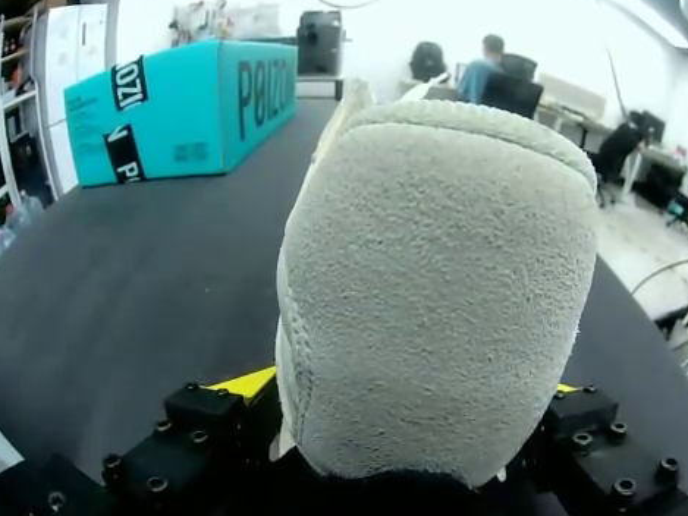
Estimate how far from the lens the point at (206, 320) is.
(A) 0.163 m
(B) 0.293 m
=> (A) 0.163 m
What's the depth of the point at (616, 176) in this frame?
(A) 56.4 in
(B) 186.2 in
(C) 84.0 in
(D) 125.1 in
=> (C) 84.0 in
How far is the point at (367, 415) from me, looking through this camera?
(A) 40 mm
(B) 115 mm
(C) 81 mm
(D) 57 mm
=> (D) 57 mm
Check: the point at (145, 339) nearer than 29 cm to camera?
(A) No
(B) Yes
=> (B) Yes
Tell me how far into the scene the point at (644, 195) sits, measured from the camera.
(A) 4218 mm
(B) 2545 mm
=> (B) 2545 mm
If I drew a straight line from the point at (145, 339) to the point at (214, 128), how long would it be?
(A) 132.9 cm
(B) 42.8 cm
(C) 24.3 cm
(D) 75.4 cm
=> (C) 24.3 cm
